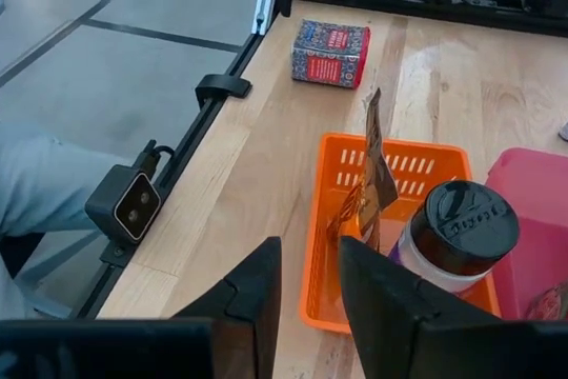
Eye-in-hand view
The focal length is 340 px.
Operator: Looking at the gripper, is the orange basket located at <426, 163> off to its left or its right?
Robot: right
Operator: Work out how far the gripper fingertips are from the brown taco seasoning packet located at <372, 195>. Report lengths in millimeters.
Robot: 84 millimeters
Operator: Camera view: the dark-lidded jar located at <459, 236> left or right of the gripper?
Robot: right
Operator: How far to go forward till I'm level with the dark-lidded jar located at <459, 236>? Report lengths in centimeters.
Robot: 3.8 centimeters
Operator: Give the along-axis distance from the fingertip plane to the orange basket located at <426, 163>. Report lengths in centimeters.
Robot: 16.5 centimeters
